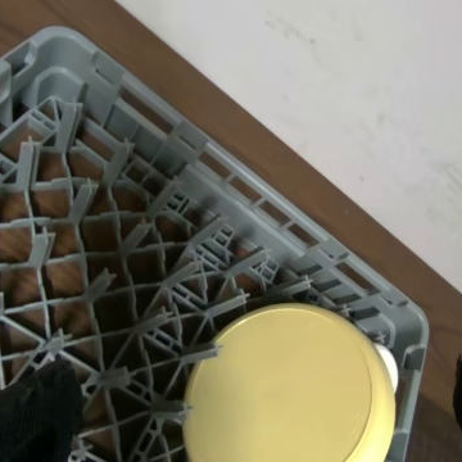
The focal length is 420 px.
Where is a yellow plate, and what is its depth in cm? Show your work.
Location: (290, 384)
Edges: (189, 382), (395, 382)
Span in pixels = 395 − 189 = 206 px
Actual span ≈ 17.6 cm
Depth = focal length × actual span / span in pixels = 420 × 17.6 / 206 = 35.9 cm
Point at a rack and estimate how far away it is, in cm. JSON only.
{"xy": [1, 257], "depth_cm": 36.1}
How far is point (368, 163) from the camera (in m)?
0.57
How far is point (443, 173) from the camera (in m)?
0.53
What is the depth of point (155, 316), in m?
0.40
